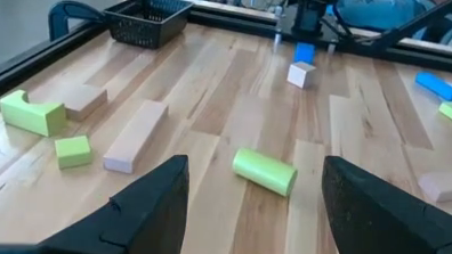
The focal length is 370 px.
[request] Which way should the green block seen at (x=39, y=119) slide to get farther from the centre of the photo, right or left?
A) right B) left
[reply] B)
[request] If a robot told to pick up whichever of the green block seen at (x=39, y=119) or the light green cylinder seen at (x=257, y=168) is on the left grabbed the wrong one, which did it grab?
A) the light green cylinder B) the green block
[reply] A)
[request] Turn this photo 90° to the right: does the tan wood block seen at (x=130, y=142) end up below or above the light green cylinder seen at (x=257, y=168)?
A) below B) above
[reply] B)
